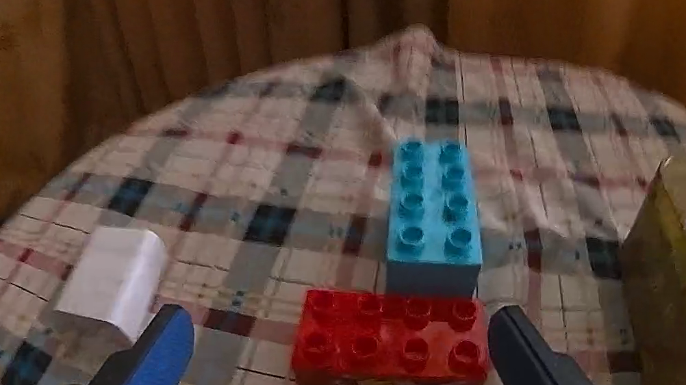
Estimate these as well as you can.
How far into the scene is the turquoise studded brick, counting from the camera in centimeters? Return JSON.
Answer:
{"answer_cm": 13.4}
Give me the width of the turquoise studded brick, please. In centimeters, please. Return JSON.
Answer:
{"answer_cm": 3.1}
